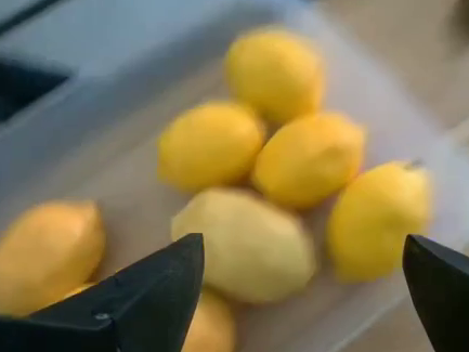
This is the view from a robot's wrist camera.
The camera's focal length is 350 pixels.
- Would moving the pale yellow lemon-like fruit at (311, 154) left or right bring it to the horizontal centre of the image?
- Left
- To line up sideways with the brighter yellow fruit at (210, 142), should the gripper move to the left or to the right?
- Left
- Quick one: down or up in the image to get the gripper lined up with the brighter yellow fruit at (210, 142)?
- Up
